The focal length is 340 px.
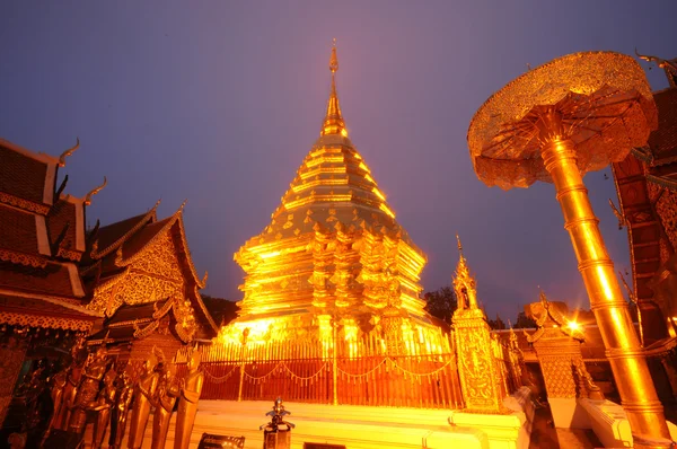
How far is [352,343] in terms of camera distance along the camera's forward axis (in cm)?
601

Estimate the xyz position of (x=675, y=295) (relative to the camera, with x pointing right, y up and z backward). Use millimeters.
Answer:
(7462, -1562, -7496)

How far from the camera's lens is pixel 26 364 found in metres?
11.1

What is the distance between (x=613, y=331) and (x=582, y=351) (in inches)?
514

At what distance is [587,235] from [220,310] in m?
27.6

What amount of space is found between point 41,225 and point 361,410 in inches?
300

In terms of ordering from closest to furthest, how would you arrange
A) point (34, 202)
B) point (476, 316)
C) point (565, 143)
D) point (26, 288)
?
point (565, 143) < point (476, 316) < point (26, 288) < point (34, 202)

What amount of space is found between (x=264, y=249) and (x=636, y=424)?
9.44 m

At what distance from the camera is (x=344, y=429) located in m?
4.19

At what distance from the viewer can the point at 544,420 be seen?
7.50m

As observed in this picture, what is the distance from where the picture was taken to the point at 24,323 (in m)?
5.42

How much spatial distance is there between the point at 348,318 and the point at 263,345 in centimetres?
223

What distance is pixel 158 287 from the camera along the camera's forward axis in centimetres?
1138

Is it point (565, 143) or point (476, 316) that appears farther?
point (476, 316)

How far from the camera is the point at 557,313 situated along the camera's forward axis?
769cm

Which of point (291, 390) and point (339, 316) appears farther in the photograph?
point (339, 316)

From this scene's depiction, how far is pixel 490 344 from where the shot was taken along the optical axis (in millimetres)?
4652

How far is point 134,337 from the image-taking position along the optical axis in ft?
22.2

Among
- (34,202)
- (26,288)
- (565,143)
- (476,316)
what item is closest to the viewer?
(565,143)

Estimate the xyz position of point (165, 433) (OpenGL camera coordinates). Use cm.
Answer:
(-215, -260, -420)

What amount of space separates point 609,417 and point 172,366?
6.02 m

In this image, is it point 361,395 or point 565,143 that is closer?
point 565,143

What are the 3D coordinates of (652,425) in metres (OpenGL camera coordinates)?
(2.34, -1.50, -2.52)
